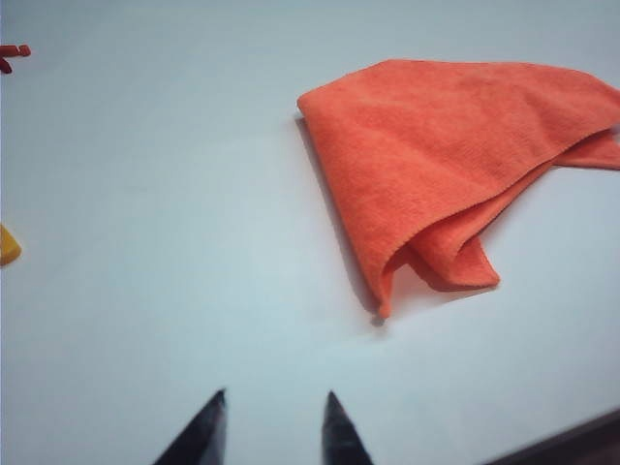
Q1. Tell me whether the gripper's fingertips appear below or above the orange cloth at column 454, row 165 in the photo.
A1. below

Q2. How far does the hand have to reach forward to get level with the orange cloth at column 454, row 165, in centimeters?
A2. 17.0 centimeters

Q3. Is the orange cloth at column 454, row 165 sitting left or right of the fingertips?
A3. right

